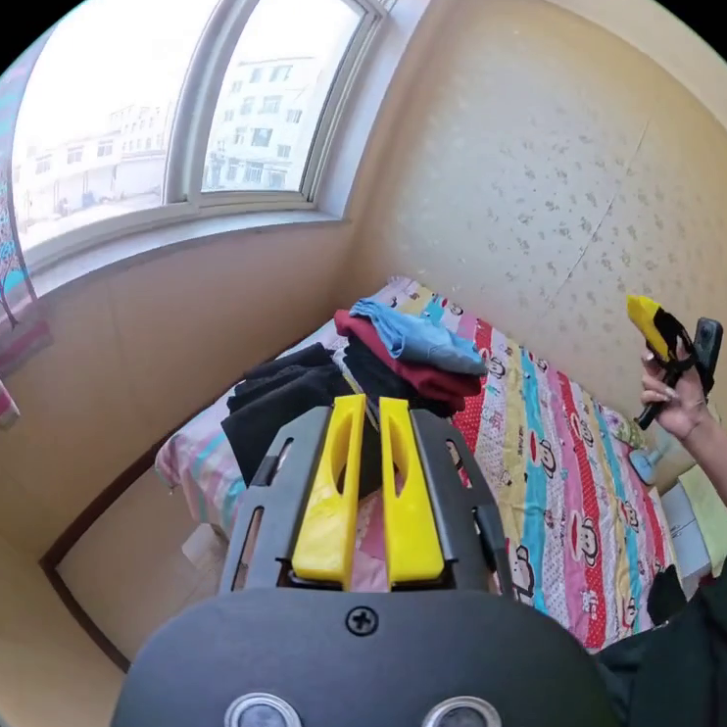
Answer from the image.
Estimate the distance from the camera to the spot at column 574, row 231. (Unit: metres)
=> 1.27
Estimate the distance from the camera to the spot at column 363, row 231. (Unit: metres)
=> 1.84
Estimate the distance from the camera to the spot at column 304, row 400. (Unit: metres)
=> 0.46
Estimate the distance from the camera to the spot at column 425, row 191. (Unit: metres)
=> 1.55
